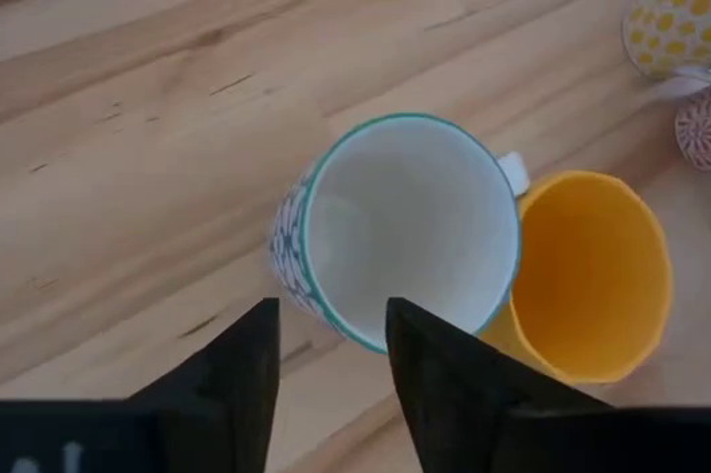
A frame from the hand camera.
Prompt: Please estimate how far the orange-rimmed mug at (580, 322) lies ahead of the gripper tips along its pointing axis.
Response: About 9.3 cm along the axis.

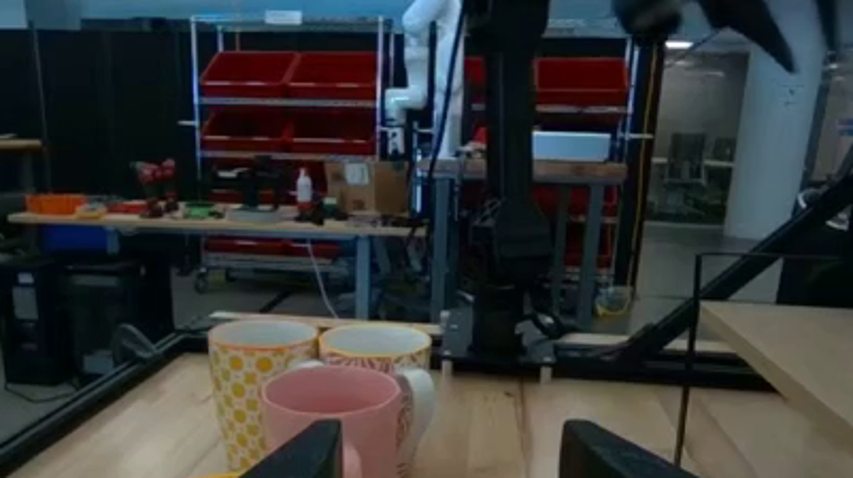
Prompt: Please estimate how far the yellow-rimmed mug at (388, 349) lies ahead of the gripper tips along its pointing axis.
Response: About 38.8 cm along the axis.

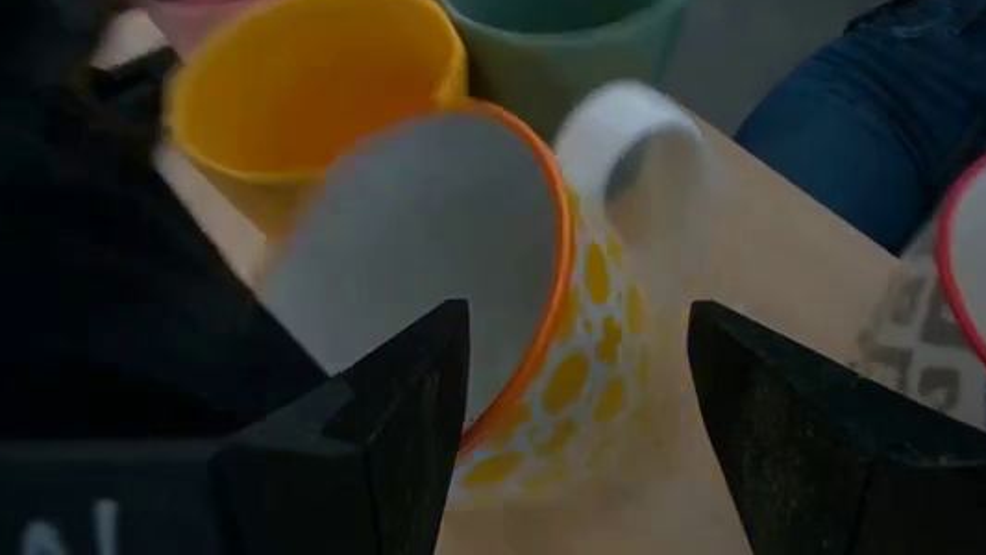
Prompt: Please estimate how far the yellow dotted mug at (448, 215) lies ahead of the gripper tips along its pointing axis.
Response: About 5.3 cm along the axis.

